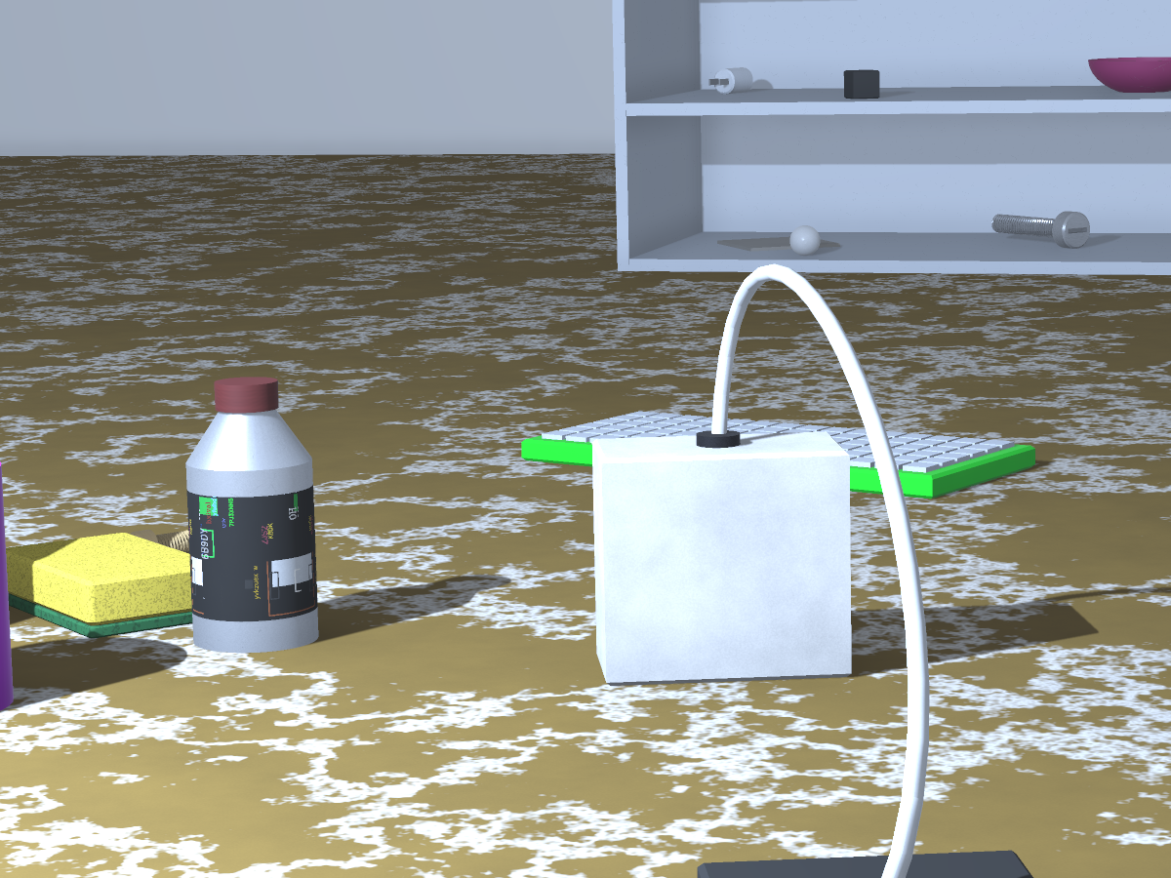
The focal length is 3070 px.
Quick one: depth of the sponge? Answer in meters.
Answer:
1.48 m
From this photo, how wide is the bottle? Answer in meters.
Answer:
0.06 m
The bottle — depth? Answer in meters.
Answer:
1.43 m
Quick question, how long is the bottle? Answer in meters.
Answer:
0.13 m
